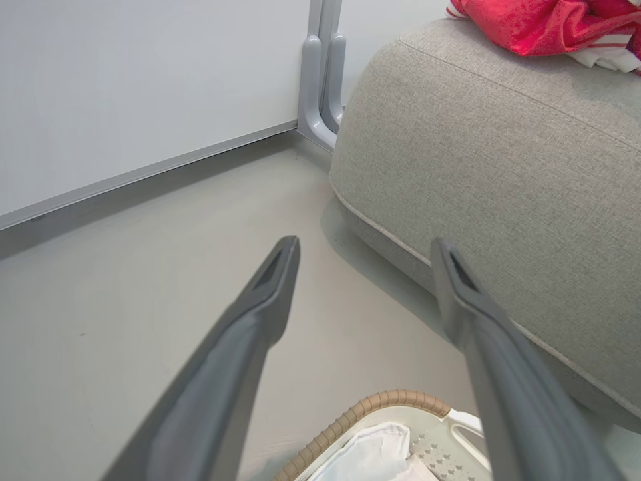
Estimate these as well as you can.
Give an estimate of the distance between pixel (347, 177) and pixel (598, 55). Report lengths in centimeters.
30.2 centimetres.
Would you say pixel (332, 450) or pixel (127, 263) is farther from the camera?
Pixel (127, 263).
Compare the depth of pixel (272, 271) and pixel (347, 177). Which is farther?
Pixel (347, 177).
